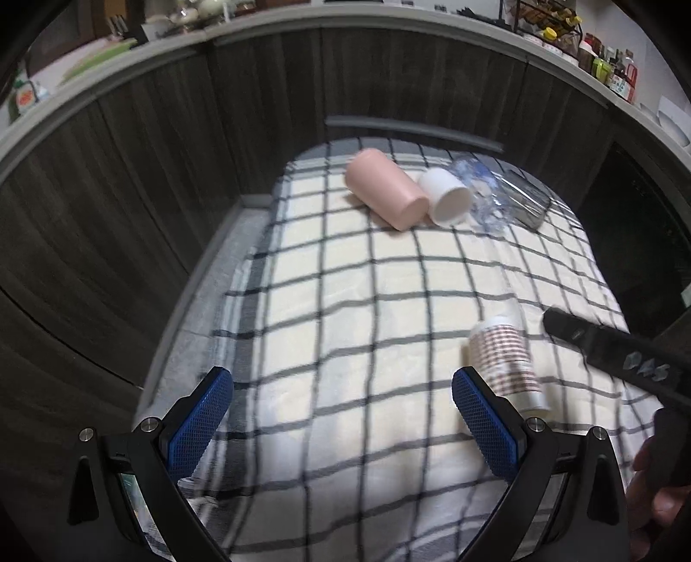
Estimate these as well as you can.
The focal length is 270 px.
**Question:** Looking at this photo, would you say point (333, 230) is nearer to the camera than point (148, 470)? Return JSON.
**Answer:** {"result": false}

**Question:** I want to know how far point (223, 151) is from point (148, 470). [cm] Return JSON.
**Answer:** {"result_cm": 102}

**Question:** How far into the scene is point (426, 391), counting from the camera? [cm] Return JSON.
**Answer:** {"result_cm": 22}

